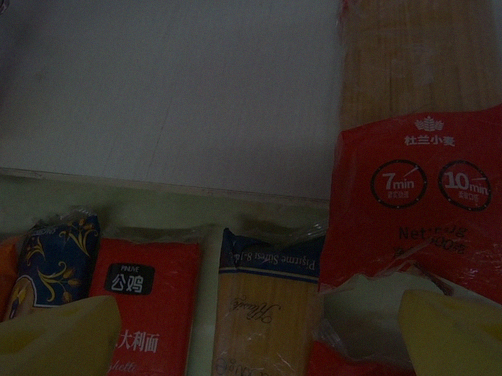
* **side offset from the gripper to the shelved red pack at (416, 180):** right by 2.5 inches
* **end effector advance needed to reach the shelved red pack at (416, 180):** 1.7 inches
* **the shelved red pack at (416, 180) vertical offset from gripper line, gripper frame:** up by 1.0 inches
